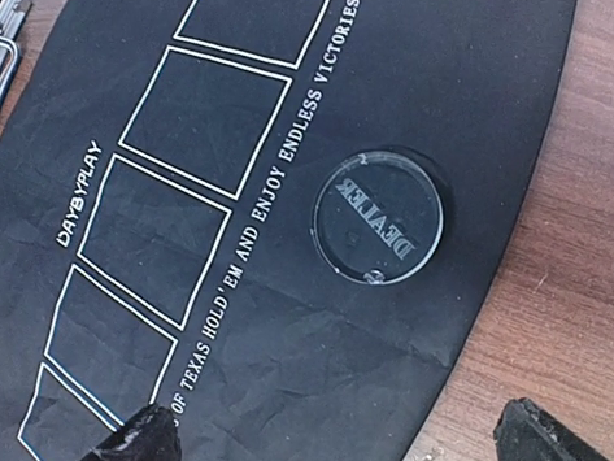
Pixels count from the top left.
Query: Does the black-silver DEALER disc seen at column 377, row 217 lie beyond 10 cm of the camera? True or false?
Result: True.
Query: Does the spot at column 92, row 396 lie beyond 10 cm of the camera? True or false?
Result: True.
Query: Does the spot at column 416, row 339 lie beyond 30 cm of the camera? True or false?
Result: False.
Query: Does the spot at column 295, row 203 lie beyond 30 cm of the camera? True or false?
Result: False.
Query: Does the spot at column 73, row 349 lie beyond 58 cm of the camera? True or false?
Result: False.
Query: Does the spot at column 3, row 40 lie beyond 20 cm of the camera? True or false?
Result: True.
